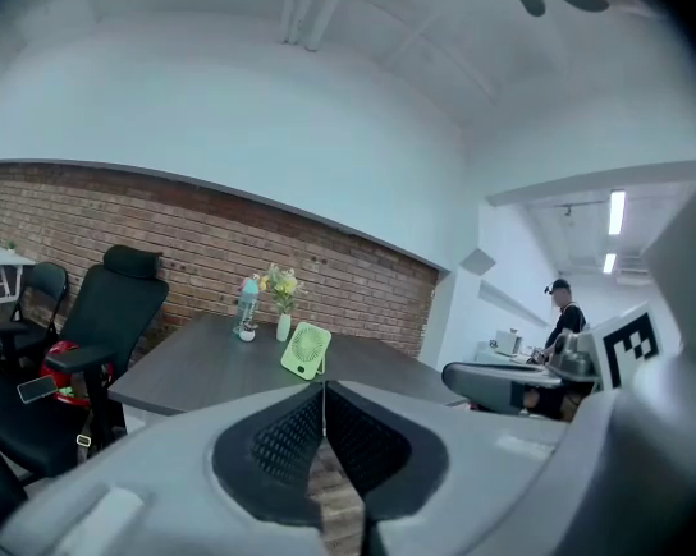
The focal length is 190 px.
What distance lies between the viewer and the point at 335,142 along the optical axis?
1094mm

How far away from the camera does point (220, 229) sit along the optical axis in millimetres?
935

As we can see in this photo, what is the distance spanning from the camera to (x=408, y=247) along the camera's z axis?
135.7 centimetres

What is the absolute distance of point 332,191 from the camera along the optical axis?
1088mm

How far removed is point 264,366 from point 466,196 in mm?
2059

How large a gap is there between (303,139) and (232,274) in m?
0.90

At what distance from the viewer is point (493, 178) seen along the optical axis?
4.871 feet

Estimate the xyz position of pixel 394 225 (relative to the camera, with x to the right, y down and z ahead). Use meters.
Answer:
(0.321, -0.360, 1.298)

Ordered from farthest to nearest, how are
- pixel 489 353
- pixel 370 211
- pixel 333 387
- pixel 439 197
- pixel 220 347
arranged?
pixel 489 353 > pixel 439 197 > pixel 370 211 > pixel 220 347 > pixel 333 387

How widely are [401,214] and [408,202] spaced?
13.2cm

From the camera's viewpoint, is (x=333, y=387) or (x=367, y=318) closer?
(x=333, y=387)

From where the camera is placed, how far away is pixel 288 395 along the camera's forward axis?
0.287 feet

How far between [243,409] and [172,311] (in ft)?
3.92

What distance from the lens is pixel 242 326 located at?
688 mm

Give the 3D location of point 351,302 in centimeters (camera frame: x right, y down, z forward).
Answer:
(2.3, 16.7, 131.5)

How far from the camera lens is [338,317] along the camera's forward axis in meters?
1.27

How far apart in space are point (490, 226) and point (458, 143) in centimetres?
100.6

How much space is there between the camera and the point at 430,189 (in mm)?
1475

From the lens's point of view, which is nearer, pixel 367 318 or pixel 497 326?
pixel 367 318

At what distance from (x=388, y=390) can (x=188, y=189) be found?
139.8cm

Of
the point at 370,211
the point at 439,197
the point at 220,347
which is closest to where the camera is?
the point at 220,347

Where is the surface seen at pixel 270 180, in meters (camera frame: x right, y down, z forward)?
(-0.404, -0.528, 0.927)

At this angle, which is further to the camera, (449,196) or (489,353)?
(489,353)
